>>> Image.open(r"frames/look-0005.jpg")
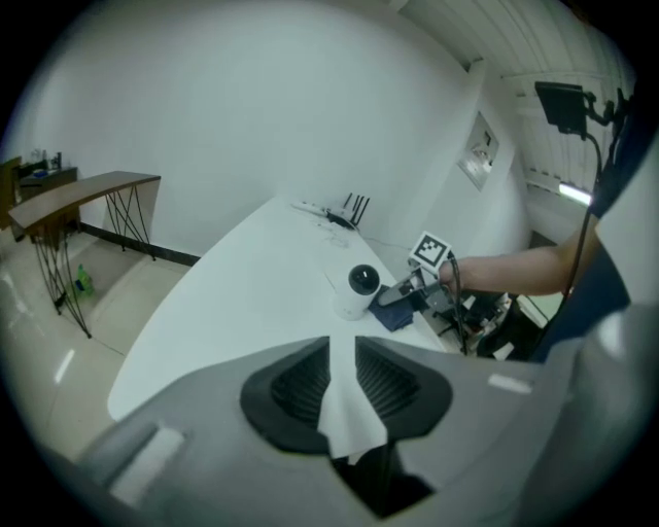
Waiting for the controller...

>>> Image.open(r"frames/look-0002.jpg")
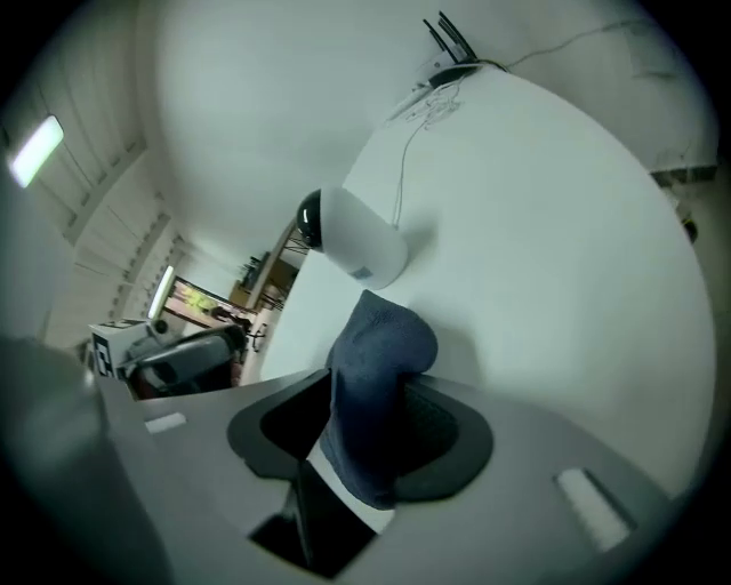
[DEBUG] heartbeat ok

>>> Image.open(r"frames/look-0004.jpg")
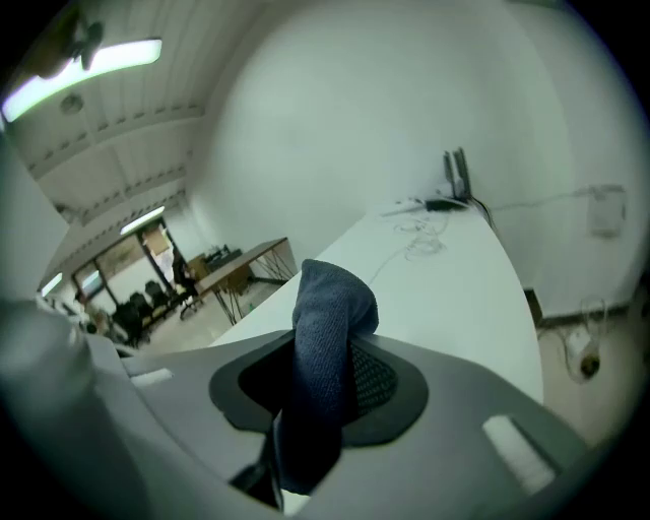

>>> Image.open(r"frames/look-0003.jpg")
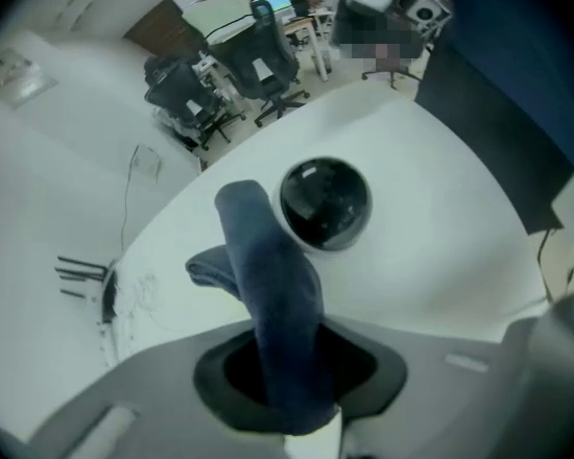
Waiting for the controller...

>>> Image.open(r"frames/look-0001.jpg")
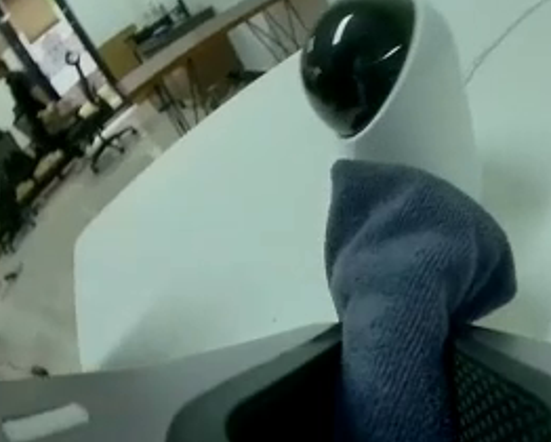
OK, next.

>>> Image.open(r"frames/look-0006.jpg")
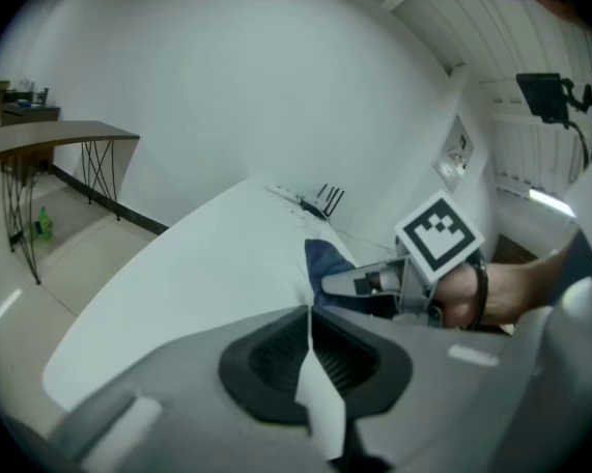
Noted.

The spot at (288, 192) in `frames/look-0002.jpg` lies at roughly 125.9 cm from the camera.
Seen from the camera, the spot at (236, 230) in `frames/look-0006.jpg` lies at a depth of 38.9 cm.
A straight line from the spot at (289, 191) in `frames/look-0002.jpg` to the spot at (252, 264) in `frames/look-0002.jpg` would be 204.0 cm long.
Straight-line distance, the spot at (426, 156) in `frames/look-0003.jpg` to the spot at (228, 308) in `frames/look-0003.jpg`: 32.0 cm.
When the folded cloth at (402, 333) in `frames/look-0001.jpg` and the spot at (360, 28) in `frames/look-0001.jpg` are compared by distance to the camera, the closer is the folded cloth at (402, 333) in `frames/look-0001.jpg`.
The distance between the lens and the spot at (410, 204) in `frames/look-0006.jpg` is 103.0 cm.
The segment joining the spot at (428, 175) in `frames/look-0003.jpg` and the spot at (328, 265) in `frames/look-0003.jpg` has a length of 16.7 cm.
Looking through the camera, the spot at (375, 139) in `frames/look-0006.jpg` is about 96.3 cm away.
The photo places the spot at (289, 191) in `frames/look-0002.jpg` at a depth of 124.5 cm.
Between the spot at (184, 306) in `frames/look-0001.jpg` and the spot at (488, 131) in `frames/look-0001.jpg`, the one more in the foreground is the spot at (488, 131) in `frames/look-0001.jpg`.
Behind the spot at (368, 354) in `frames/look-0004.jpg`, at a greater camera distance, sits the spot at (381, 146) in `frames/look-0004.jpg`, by 63.0 cm.
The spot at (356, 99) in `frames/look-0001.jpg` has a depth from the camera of 11.1 cm.
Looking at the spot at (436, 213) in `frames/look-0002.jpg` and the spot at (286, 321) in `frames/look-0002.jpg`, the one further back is the spot at (286, 321) in `frames/look-0002.jpg`.
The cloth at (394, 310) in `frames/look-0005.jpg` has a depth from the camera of 32.1 cm.
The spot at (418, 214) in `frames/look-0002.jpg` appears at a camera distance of 19.1 cm.
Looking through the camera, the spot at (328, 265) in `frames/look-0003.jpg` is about 15.5 cm away.
